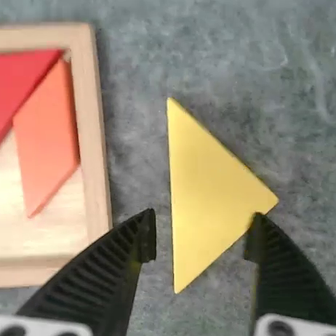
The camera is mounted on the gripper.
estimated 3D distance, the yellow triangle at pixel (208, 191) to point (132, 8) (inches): 3
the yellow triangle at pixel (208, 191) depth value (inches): 6
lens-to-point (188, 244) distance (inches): 6
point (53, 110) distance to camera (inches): 6
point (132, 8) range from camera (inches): 6
